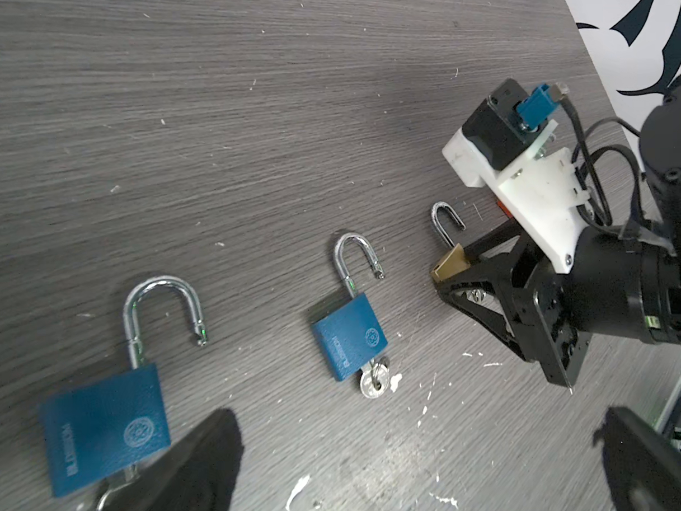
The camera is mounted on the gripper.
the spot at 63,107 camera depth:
8 inches.
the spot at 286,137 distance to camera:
10 inches.
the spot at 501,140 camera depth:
7 inches.
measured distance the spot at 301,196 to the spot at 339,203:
1 inch.
